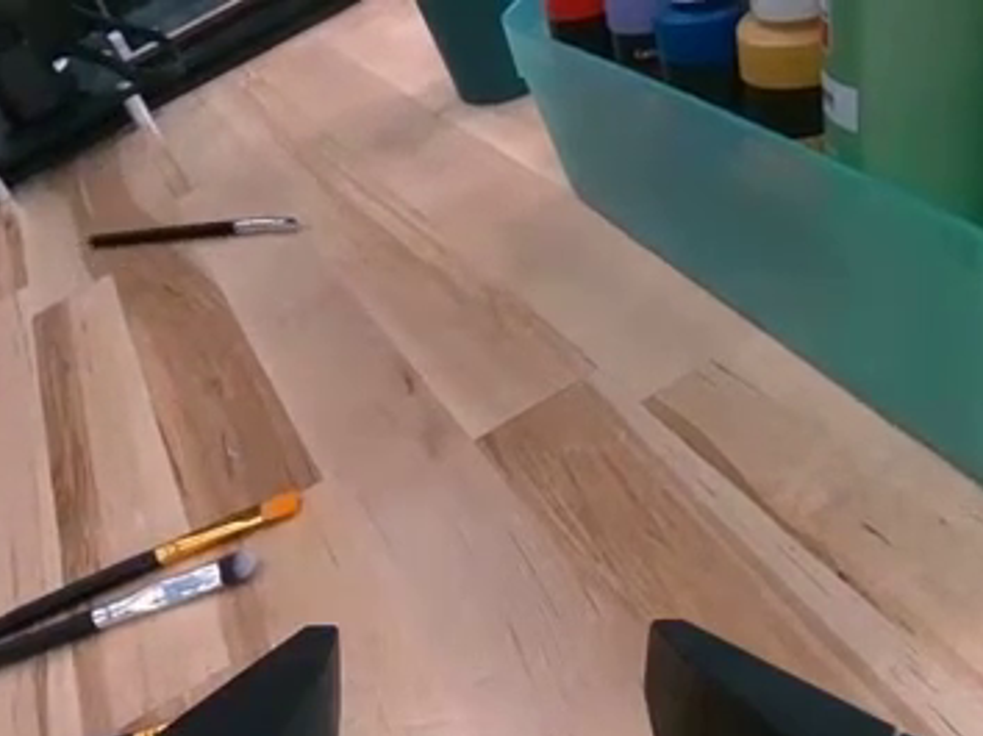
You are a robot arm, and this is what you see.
Q: What's the horizontal offset of the long dark handle at pixel column 118, row 573 from the tool tip in this view? I need it in millimetres. Leave out the unit. Count right as positive.
A: -105
Q: What's the horizontal offset of the silver ferrule at pixel column 192, row 584 from the tool tip in this view? I need it in millimetres. Leave out the unit. Use signs: + is right.
A: -78
Q: What is the depth gap between the gripper fingertips and the silver ferrule at pixel column 192, row 584, along the approach direction only? I need it in millimetres. Leave out the unit.
A: 140
Q: Looking down the gripper's axis, how far ahead of the tips is the long dark handle at pixel column 118, row 573? I need it in millimetres. Leave out the unit.
A: 154
